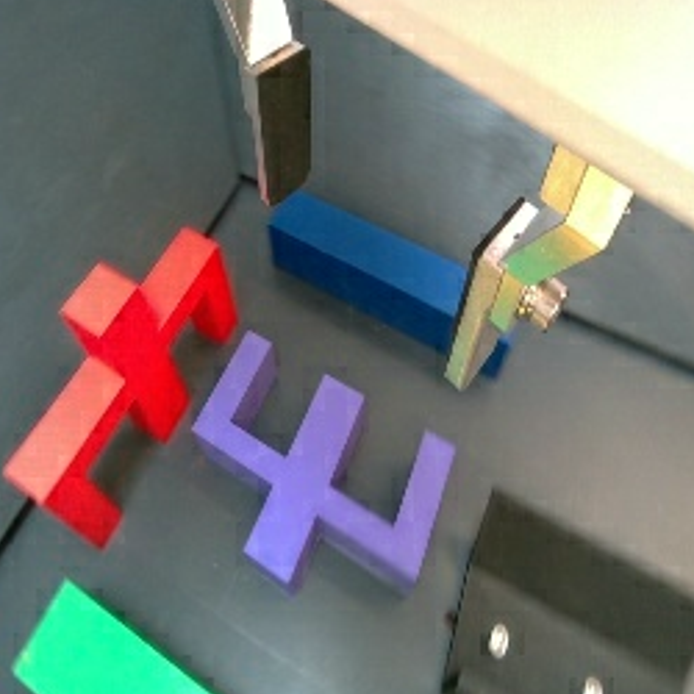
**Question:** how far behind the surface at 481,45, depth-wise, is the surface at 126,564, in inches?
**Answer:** 8.1

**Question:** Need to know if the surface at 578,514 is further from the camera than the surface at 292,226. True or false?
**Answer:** false

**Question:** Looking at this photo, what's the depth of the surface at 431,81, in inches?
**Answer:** 14.1

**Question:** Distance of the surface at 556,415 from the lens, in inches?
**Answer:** 12.5

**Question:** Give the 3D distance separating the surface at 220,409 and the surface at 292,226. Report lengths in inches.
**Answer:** 5.0

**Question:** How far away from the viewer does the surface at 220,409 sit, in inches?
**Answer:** 11.2

